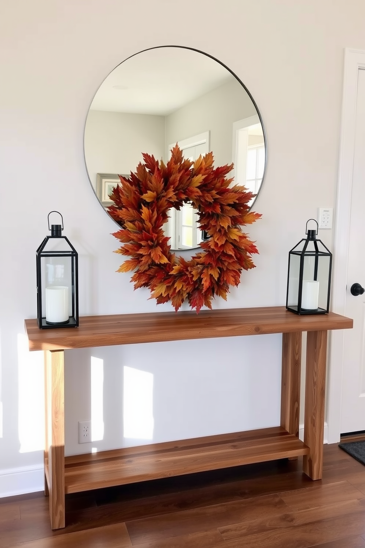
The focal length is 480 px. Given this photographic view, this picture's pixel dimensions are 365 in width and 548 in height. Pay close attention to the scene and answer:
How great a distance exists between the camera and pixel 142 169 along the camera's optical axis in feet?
6.73

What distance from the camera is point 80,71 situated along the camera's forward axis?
2002 millimetres

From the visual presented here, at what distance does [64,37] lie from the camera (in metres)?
1.96

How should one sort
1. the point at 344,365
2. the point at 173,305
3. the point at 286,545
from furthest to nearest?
the point at 344,365 → the point at 173,305 → the point at 286,545

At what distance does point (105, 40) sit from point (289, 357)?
1695 millimetres

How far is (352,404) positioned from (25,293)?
189 cm

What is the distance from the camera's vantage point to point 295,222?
243cm

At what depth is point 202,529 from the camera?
6.13ft

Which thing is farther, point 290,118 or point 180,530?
point 290,118

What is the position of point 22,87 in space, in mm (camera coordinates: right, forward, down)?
(-649, 1936, -754)

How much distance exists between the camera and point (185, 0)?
2115 mm

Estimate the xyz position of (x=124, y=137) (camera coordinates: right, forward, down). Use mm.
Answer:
(-251, 2082, -596)

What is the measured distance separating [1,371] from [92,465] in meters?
0.56

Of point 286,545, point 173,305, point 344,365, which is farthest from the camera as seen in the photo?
point 344,365

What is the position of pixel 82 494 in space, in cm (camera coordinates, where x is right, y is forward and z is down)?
(-44, 210, 97)

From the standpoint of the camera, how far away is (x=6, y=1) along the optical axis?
1882 millimetres

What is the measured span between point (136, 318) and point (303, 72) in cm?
145

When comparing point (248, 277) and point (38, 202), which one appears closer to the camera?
point (38, 202)

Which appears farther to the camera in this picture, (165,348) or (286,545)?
(165,348)

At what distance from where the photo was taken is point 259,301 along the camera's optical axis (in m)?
2.42

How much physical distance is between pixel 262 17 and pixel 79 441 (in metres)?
2.14

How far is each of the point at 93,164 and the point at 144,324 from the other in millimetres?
717

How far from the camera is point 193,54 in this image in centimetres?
215
